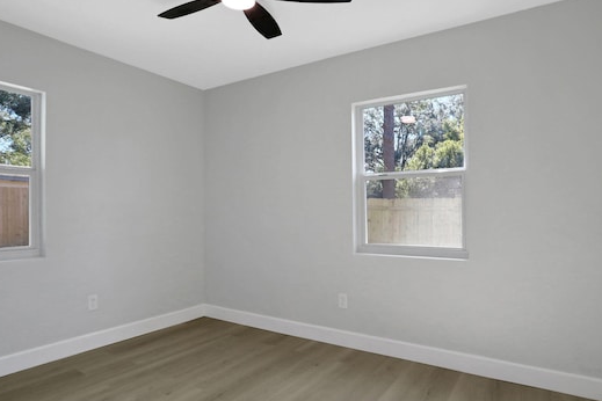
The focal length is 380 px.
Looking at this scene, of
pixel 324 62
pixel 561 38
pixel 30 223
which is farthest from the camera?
pixel 324 62

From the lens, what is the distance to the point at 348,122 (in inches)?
140

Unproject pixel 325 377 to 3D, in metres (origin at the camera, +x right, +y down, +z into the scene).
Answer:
(0.18, 1.34, 2.83)

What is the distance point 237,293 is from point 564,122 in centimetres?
339

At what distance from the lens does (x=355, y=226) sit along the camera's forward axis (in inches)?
138

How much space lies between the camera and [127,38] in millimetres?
3233

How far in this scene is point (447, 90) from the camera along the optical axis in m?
3.10

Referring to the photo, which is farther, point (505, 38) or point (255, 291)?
point (255, 291)

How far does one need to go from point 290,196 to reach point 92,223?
73.9 inches

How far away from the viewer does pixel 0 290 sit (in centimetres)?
283

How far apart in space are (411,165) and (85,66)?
9.98 ft

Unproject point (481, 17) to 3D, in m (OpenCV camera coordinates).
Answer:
(1.35, -1.36, 2.89)

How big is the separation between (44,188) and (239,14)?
83.4 inches

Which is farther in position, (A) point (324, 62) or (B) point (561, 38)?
(A) point (324, 62)

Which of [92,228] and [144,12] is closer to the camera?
[144,12]

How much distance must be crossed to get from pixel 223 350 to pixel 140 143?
2.23m

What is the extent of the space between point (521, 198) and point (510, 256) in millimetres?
428

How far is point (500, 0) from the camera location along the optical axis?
2653mm

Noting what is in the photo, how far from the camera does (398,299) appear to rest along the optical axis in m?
3.22

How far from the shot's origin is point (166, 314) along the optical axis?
4.06 metres

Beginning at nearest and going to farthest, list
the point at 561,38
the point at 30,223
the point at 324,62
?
1. the point at 561,38
2. the point at 30,223
3. the point at 324,62

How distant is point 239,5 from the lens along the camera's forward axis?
227cm

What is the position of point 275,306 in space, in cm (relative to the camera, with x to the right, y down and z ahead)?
(-27, 112, 393)
